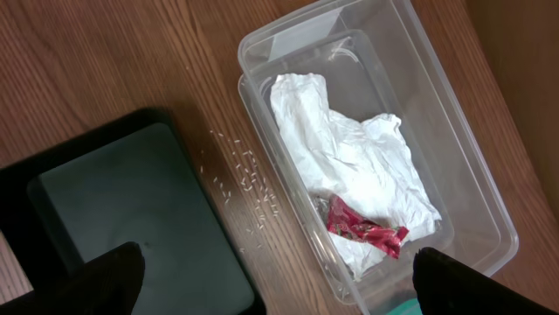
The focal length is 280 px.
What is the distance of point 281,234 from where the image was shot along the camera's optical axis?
1.178 feet

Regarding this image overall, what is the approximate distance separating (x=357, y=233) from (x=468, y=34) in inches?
13.58

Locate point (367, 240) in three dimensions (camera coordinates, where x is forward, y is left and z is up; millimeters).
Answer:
(341, -104, -98)

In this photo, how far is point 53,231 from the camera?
0.31 metres

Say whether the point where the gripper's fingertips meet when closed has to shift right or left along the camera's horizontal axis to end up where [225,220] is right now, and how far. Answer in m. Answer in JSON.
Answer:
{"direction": "left", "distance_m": 0.066}

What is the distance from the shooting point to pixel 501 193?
0.42 m

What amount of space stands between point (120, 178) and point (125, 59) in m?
0.14

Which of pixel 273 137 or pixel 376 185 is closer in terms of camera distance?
pixel 273 137

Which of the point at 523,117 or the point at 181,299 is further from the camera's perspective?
the point at 523,117

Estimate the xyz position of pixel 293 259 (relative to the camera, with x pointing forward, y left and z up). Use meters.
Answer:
(0.360, -0.017, -0.128)

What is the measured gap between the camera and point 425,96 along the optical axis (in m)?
0.32

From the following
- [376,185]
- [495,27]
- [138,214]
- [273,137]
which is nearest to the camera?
[273,137]

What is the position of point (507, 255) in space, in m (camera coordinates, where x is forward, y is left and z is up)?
(0.290, -0.234, -0.100)

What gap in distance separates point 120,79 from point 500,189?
54.1 centimetres

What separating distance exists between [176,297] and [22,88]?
29.5 centimetres

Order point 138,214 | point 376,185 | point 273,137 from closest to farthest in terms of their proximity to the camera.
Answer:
point 273,137, point 138,214, point 376,185

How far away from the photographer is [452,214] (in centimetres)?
37.4

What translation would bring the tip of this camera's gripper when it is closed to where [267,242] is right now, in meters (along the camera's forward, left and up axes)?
(0.260, 0.015, -0.072)

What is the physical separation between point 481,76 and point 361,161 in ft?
0.82

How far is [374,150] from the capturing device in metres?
0.35

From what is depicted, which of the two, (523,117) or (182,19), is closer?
(182,19)

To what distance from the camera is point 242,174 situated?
1.160 feet

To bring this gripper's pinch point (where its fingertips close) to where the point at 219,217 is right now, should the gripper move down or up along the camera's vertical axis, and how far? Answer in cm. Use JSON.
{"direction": "down", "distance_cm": 3.8}

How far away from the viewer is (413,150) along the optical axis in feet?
1.25

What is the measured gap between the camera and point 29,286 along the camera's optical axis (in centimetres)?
30.8

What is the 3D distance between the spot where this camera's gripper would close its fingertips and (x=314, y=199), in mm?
255

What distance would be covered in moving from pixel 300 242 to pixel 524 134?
1.222 feet
